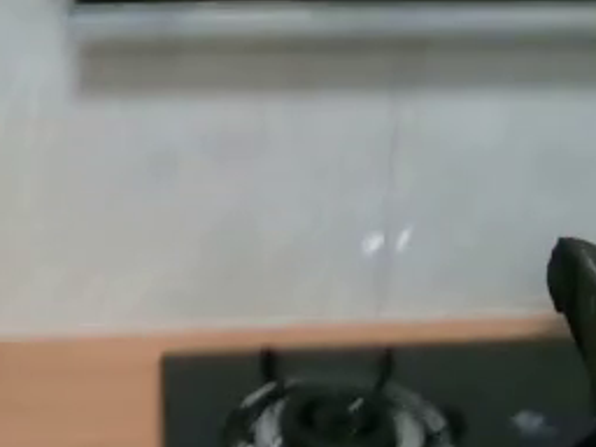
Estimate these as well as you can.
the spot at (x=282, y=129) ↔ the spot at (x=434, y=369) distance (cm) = 33.2
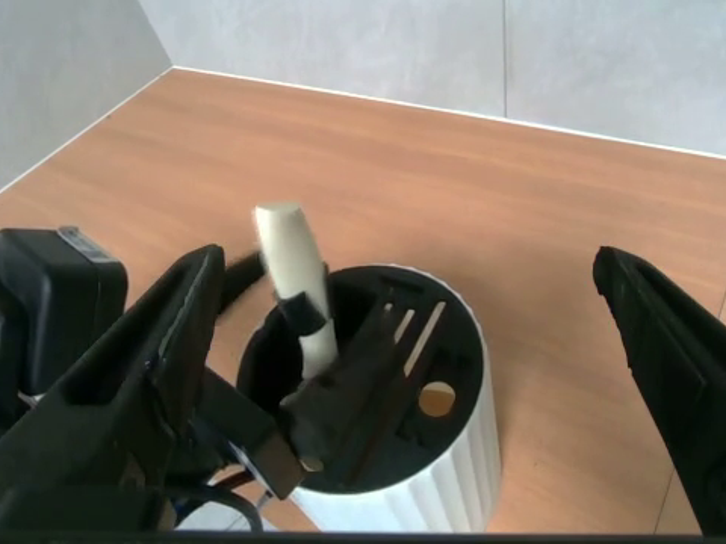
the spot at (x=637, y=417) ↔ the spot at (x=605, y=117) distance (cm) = 39.6
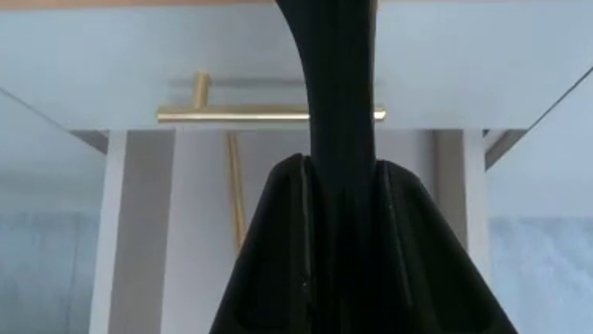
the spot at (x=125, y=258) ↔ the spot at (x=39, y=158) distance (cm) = 17.6
